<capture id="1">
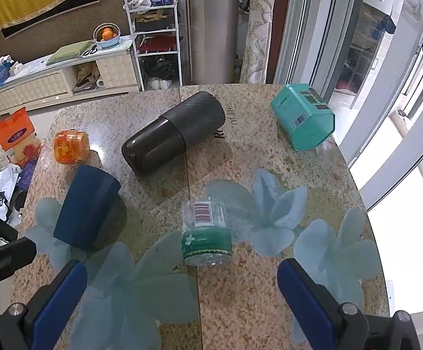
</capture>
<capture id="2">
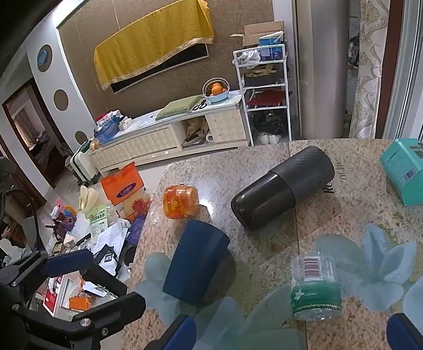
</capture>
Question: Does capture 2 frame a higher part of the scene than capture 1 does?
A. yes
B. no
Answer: A.

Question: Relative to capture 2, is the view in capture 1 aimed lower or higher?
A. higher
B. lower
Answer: B.

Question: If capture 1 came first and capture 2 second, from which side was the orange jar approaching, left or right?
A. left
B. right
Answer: A.

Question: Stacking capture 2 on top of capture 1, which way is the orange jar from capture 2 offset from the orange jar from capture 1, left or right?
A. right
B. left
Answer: A.

